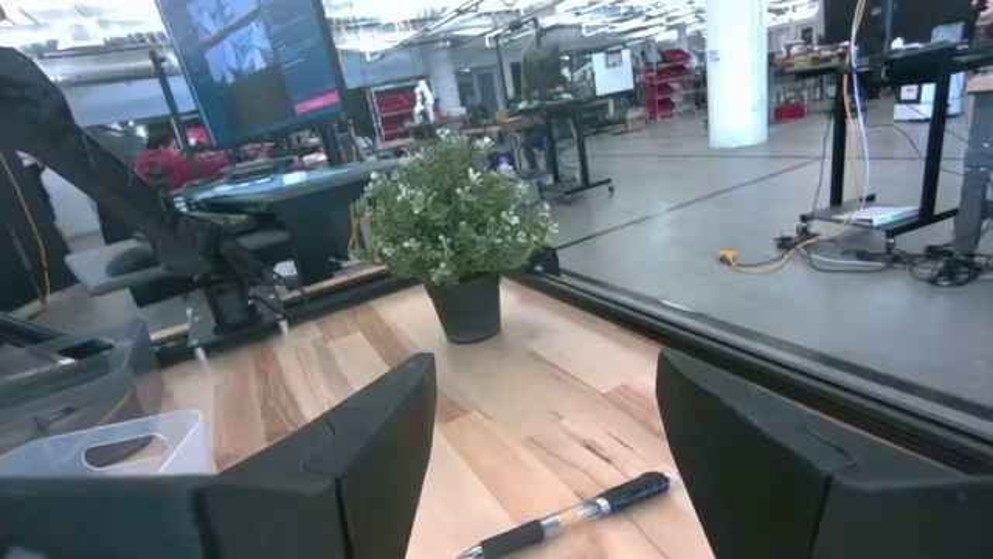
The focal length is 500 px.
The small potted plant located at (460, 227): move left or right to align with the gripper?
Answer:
right
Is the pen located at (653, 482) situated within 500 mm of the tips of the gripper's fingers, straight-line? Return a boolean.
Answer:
true
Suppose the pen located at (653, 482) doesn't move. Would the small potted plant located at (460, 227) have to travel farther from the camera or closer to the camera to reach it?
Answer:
closer
